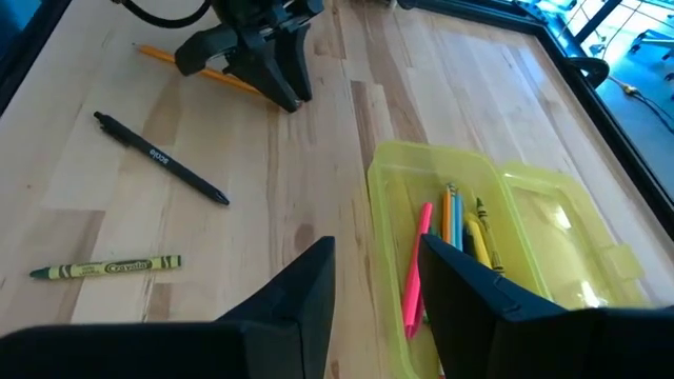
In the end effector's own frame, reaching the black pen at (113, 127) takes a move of 21.4 centimetres left, 0.3 centimetres up and 20.2 centimetres forward.
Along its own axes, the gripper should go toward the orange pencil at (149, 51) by 22.0 centimetres left and 6.9 centimetres up.
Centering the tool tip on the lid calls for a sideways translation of 24.7 centimetres right.
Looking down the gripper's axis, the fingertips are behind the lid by 24.7 centimetres.
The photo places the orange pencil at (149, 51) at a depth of 36.2 centimetres.
